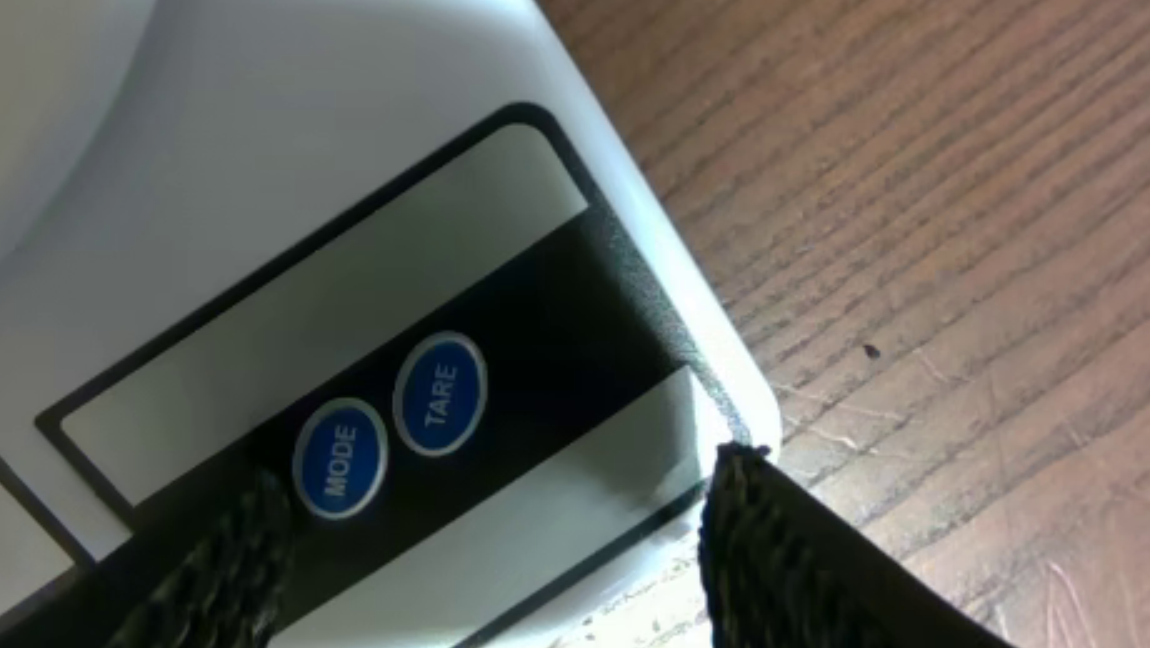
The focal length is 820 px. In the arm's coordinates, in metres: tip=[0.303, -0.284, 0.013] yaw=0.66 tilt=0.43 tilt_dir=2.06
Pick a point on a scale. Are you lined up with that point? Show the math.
Scale: pixel (348, 286)
Spot straight below the gripper: (490, 498)
Error right in the picture ≈ -0.016 m
Error up in the picture ≈ 0.026 m
Picture right, in the arm's axes = (cos(yaw), sin(yaw)) = (cos(0.66), sin(0.66)) = (0.790, 0.613)
Picture up, in the arm's axes = (-sin(yaw), cos(yaw)) = (-0.613, 0.790)
Move = error right × picture right + error up × picture up = -0.016 × (0.790, 0.613) + 0.026 × (-0.613, 0.790) = (-0.029, 0.011) m
Goal = tip + move = (0.303, -0.284) + (-0.029, 0.011) = (0.274, -0.273) m
Distance to move = √((-0.029)² + 0.011²) = 0.031 m
Lined up (within 0.02 m)? 0.031 ≥ 0.02, so no
